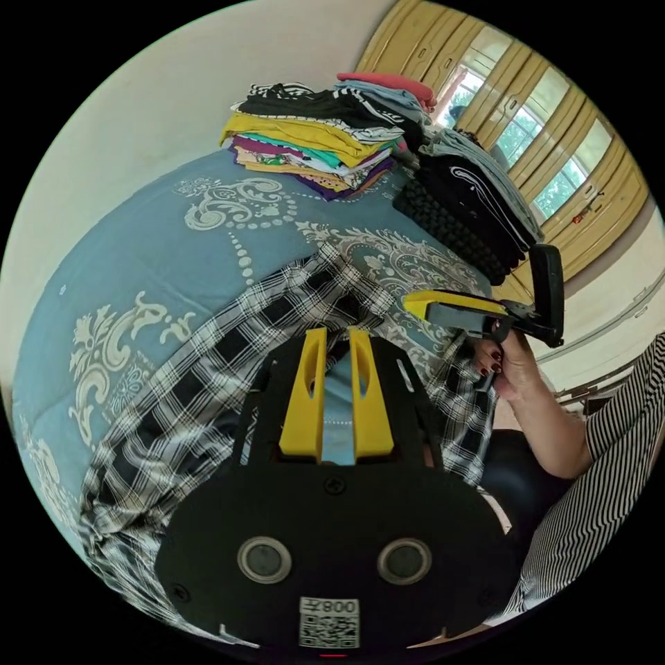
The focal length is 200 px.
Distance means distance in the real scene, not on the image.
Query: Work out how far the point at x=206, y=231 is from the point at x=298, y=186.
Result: 31.3 cm.
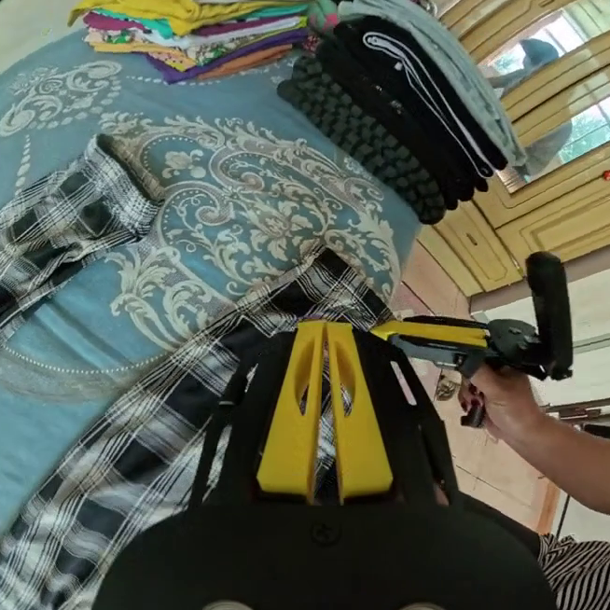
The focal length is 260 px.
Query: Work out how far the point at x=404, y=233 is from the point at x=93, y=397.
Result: 58.5 cm.
